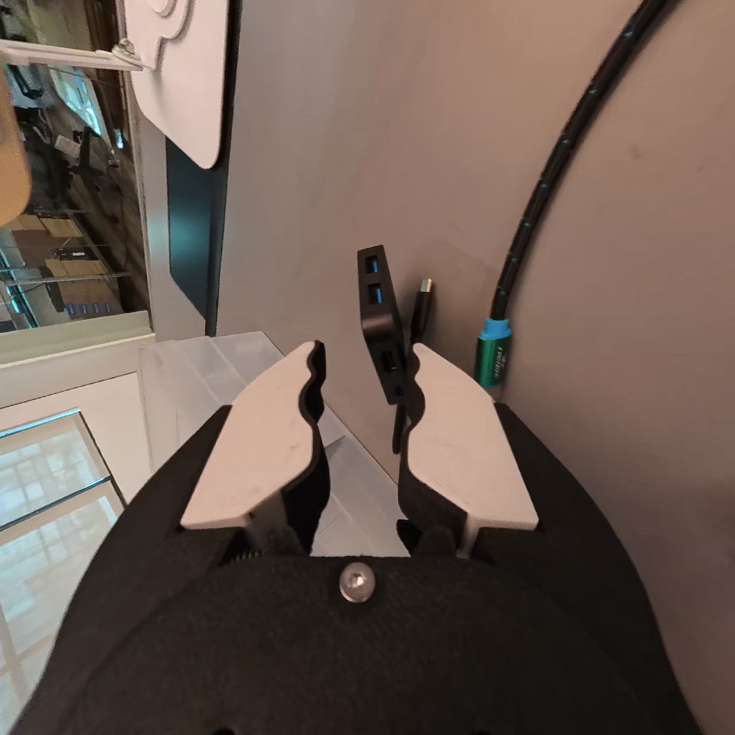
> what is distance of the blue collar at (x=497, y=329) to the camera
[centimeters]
14.1 centimeters
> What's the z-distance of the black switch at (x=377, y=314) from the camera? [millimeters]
127 millimeters
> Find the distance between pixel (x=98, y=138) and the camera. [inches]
95.2 inches
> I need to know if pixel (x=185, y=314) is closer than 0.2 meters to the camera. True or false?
False
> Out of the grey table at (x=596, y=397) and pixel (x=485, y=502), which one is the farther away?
The grey table at (x=596, y=397)
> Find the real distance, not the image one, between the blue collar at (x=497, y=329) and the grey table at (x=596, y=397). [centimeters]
5.2 centimeters
